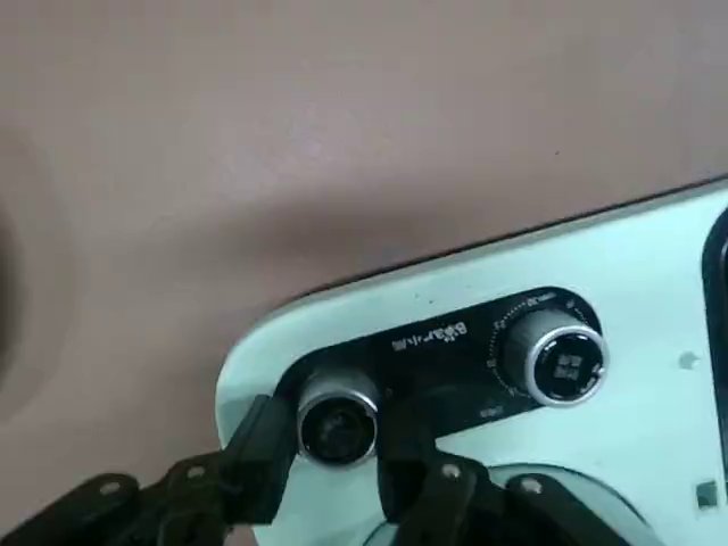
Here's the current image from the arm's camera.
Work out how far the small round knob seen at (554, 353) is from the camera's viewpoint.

15.4 cm

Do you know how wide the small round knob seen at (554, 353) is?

3.6 cm

